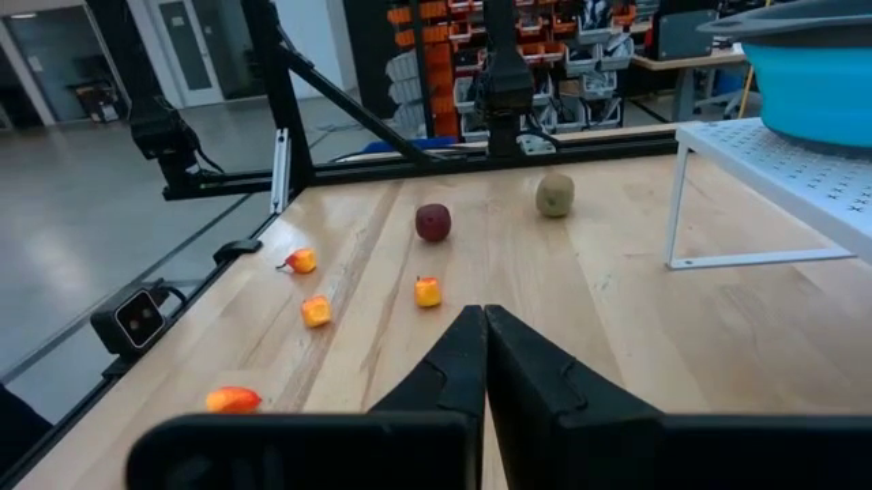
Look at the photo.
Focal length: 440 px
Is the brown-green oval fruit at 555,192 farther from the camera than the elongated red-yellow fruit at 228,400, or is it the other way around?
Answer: brown-green oval fruit
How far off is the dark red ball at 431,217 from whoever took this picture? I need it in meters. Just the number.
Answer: 0.523
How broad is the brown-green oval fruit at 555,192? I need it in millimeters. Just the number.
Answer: 43
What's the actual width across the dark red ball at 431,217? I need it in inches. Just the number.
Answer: 1.6
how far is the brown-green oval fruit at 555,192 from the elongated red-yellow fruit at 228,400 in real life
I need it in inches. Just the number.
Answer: 16.3
